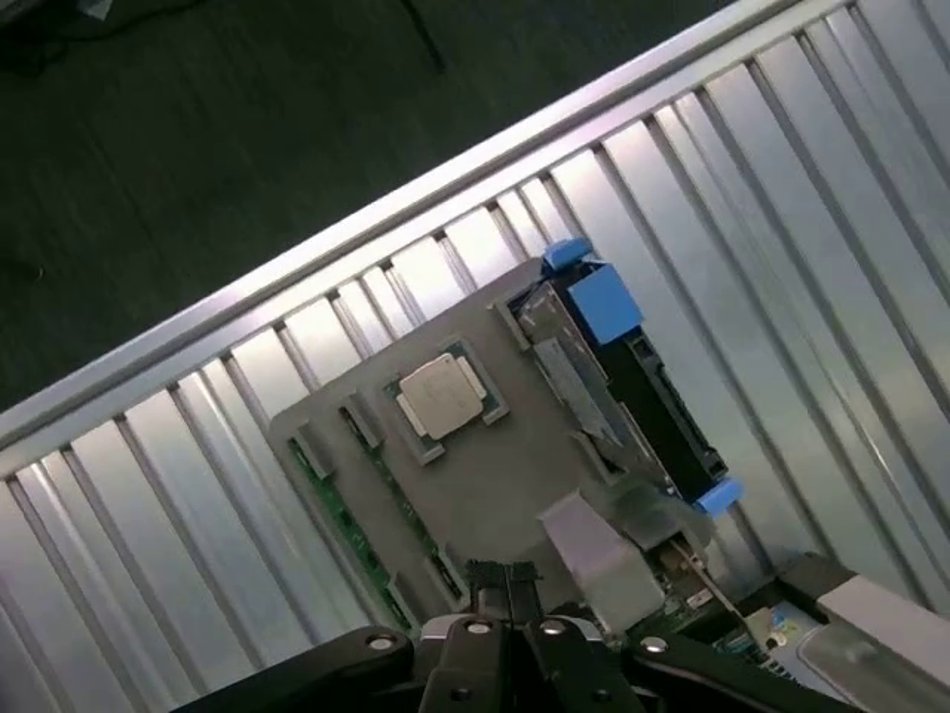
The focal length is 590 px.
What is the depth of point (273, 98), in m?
1.217
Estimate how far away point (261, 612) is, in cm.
37.6
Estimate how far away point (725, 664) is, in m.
0.095
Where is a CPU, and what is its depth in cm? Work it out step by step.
Pixel: (441, 395)
Edges: (421, 365), (459, 427)
Size in the image = √((459 - 421)² + (427 - 365)²) = 73 px
True size ≈ 4.5 cm
Distance = focal length · true size / size in the image = 590 · 4.5 / 73 = 36.4 cm
